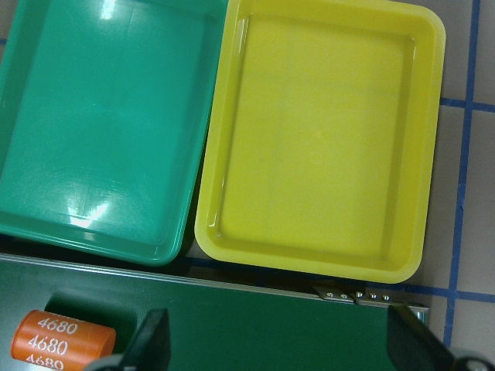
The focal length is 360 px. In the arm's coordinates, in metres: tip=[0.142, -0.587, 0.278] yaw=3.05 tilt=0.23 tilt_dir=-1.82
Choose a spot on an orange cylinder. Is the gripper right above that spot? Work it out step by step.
Orange cylinder: at (56, 342)
Going straight down, the gripper lands at: (253, 262)
Offset right in the picture ≈ -0.192 m
Offset up in the picture ≈ -0.064 m
Picture right, in the arm's axes = (cos(yaw), sin(yaw)) = (cos(3.05), sin(3.05)) = (-0.996, 0.091)
Picture up, in the arm's axes = (-sin(yaw), cos(yaw)) = (-0.091, -0.996)
Move = offset right × picture right + offset up × picture up = -0.192 × (-0.996, 0.091) + (-0.064) × (-0.091, -0.996) = (0.197, 0.046) m
Goal = tip + move = (0.142, -0.587) + (0.197, 0.046) = (0.339, -0.541) m
Length of the move = √(0.197² + 0.046²) = 0.202 m
Lined up (within 0.02 m)? 0.202 ≥ 0.02, so no
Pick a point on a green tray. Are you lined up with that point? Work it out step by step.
Green tray: at (107, 80)
Going straight down, the gripper lands at: (253, 262)
Offset right in the picture ≈ -0.173 m
Offset up in the picture ≈ 0.225 m
Picture right, in the arm's axes = (cos(yaw), sin(yaw)) = (cos(3.05), sin(3.05)) = (-0.996, 0.091)
Picture up, in the arm's axes = (-sin(yaw), cos(yaw)) = (-0.091, -0.996)
Move = offset right × picture right + offset up × picture up = -0.173 × (-0.996, 0.091) + 0.225 × (-0.091, -0.996) = (0.152, -0.240) m
Goal = tip + move = (0.142, -0.587) + (0.152, -0.240) = (0.294, -0.827) m
Length of the move = √(0.152² + (-0.240)²) = 0.284 m
Lined up (within 0.02 m)? 0.284 ≥ 0.02, so no
